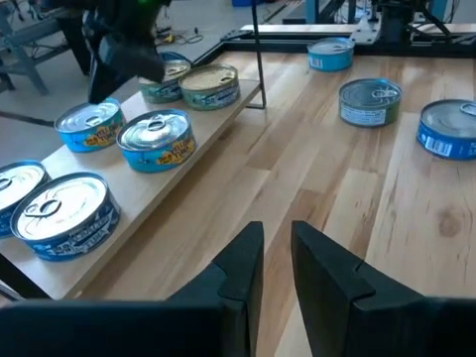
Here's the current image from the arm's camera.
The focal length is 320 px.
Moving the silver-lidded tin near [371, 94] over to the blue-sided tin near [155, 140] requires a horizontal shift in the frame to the left.
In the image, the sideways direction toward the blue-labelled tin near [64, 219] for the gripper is left.
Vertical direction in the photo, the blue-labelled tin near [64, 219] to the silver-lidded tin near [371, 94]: up.
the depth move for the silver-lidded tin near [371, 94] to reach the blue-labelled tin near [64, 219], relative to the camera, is closer
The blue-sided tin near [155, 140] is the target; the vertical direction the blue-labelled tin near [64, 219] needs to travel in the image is up.
